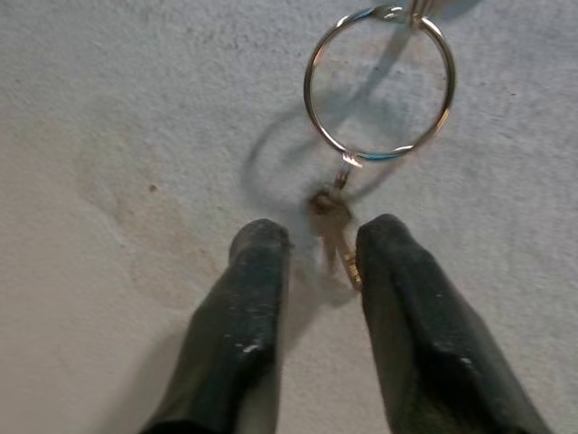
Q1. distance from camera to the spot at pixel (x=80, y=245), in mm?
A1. Roughly 181 mm

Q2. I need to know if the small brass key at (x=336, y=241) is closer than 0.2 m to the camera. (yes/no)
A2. Yes

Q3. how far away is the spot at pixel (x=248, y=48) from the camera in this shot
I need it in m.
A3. Roughly 0.117 m

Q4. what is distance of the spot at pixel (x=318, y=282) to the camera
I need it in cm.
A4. Roughly 13.0 cm

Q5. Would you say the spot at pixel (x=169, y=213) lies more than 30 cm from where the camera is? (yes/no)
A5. No

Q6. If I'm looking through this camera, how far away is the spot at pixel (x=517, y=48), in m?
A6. Roughly 0.089 m

